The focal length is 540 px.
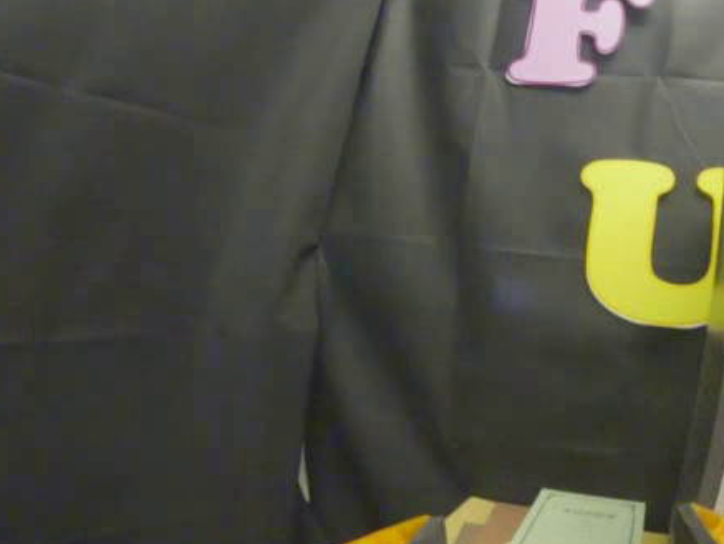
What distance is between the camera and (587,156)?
2.924ft

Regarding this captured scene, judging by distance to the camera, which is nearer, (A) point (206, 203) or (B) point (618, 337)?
(B) point (618, 337)

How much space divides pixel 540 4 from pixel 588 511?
1.133 metres

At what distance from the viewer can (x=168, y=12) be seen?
799mm

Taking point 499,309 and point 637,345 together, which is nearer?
point 637,345

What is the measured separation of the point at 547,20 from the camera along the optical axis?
96.1 cm

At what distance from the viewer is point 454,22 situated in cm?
106.2

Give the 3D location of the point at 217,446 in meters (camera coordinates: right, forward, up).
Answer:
(-0.296, 0.929, -0.359)

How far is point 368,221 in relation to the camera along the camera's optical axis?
1.071 m

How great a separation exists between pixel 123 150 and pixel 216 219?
22.8cm

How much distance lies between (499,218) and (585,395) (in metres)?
0.407

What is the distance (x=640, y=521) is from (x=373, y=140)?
0.948m

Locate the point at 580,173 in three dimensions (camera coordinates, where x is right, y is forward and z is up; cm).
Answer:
(39.4, 89.3, 20.9)

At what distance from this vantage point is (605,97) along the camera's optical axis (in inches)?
35.00

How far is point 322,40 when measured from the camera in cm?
105.7

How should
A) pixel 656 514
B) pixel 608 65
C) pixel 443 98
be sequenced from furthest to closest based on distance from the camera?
pixel 443 98
pixel 608 65
pixel 656 514

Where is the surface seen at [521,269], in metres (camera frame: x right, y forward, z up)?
(0.288, 0.929, 0.005)

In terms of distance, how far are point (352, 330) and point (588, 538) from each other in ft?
2.082

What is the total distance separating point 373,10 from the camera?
1.132m

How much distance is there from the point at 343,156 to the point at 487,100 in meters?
0.332

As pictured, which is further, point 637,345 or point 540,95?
point 540,95

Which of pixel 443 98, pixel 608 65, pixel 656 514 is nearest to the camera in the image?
pixel 656 514

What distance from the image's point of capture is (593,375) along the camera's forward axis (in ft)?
2.780
